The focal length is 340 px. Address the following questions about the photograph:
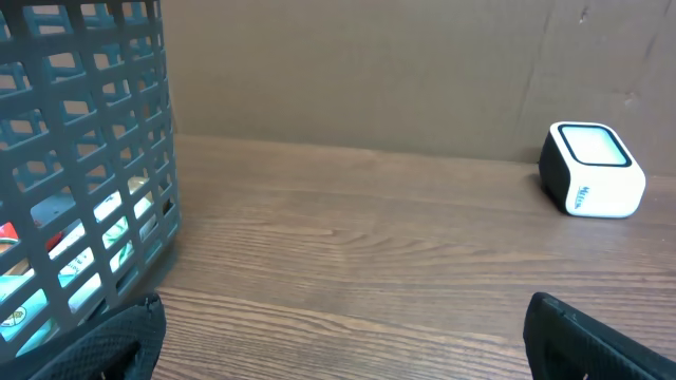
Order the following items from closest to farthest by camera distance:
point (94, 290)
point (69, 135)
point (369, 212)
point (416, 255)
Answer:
point (69, 135) < point (94, 290) < point (416, 255) < point (369, 212)

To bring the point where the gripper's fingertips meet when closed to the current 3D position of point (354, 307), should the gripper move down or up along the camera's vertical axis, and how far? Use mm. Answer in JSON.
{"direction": "down", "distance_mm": 72}

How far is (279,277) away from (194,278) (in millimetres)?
83

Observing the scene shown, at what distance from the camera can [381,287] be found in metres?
0.331

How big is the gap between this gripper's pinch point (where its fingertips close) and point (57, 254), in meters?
0.189

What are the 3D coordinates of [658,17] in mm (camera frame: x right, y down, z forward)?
(430, -234, 459)

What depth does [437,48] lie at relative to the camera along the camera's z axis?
53.3 cm

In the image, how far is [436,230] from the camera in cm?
41.2

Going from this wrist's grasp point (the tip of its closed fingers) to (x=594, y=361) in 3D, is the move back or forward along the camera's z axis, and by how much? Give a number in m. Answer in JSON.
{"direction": "back", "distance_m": 0.030}

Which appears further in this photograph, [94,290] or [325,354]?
[325,354]

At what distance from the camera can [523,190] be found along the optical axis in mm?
499

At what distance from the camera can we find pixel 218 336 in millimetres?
282

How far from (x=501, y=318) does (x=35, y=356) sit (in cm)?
32.2

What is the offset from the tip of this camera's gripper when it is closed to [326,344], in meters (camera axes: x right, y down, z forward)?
(-0.009, 0.091, 0.182)

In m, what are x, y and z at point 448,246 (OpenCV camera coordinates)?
(0.123, 0.063, 0.387)

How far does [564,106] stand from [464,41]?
0.189m

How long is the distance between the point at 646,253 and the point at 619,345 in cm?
42.6

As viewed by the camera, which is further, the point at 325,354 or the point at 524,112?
the point at 524,112

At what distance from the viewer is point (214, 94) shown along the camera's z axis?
65.6cm

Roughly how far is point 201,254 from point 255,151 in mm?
279

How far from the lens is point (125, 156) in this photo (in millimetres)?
259

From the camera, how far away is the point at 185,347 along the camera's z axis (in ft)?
0.891

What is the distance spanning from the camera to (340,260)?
0.365m

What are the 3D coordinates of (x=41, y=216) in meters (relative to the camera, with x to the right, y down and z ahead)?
(-0.173, 0.015, 0.197)

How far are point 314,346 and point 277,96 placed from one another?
0.474m

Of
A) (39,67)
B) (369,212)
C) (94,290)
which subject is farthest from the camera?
(369,212)
